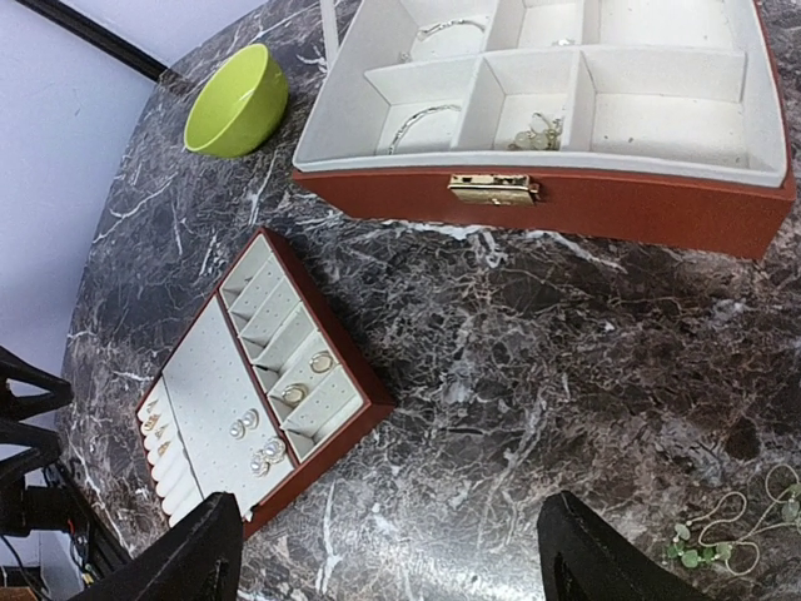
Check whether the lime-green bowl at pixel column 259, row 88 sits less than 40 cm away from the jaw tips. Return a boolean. True
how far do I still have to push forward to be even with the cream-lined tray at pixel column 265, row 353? ~14.9 cm.
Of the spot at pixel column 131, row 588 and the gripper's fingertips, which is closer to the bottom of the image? The spot at pixel column 131, row 588.
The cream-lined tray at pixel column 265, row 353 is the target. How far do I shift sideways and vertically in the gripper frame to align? 7.5 cm to the left, 4.9 cm down.
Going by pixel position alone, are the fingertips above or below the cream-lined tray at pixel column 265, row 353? Below.
